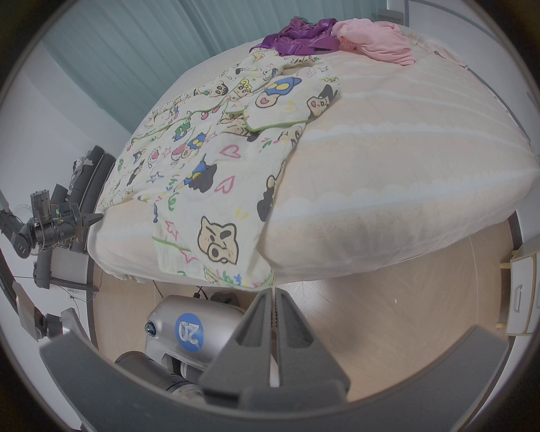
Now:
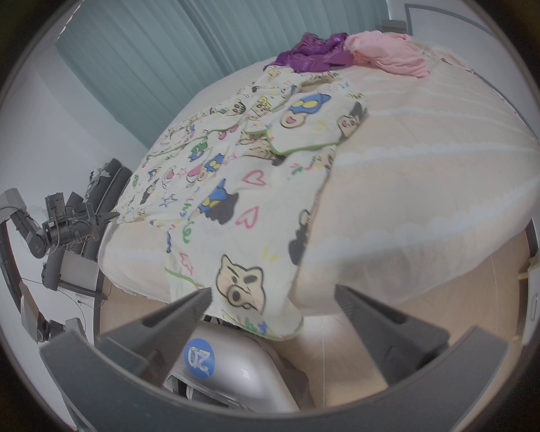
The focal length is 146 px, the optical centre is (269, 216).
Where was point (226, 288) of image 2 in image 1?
[206, 247]
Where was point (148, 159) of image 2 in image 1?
[133, 142]
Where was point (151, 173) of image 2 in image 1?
[136, 155]
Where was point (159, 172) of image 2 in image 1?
[144, 154]
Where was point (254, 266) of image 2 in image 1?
[228, 222]
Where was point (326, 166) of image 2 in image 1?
[292, 140]
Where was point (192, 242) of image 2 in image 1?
[176, 209]
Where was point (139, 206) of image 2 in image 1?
[126, 187]
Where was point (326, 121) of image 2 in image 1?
[296, 101]
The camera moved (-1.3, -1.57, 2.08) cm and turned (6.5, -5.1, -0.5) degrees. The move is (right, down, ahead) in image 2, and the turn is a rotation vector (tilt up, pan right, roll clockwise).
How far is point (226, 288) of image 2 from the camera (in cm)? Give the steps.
Match in image 1: (206, 247)
Lens distortion: too large to triangulate
Depth by eye ≈ 10.2 cm
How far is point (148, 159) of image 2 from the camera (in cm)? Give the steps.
Match in image 1: (133, 142)
Lens distortion: too large to triangulate
Depth by eye ≈ 31.4 cm
